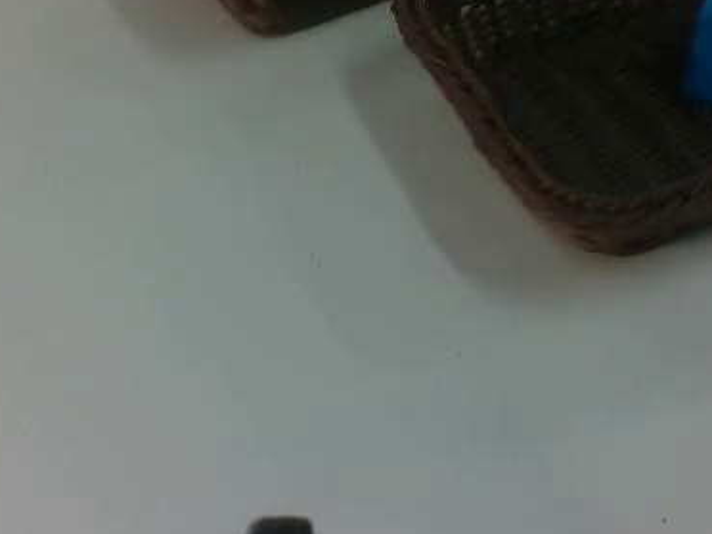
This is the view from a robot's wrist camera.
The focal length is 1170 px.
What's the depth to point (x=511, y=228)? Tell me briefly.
I'd say 536 mm.
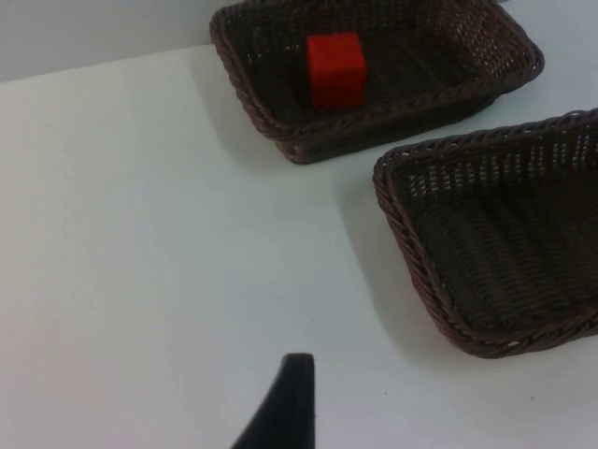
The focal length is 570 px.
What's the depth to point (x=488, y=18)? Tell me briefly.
I'd say 590 mm.
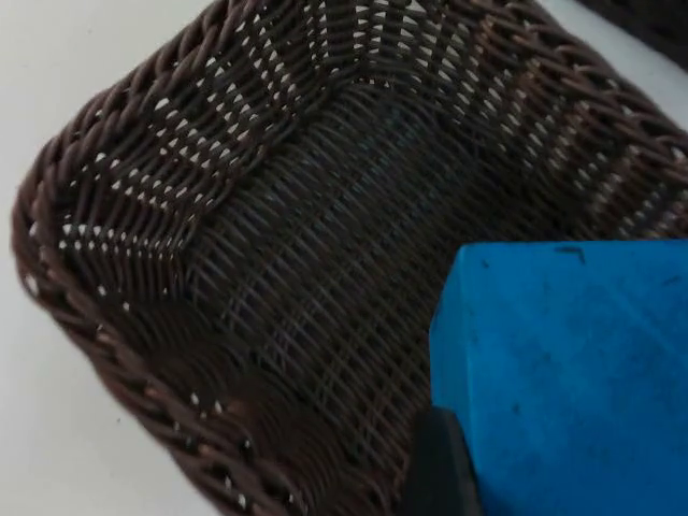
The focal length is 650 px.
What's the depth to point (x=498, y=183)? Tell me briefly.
I'd say 268 mm.
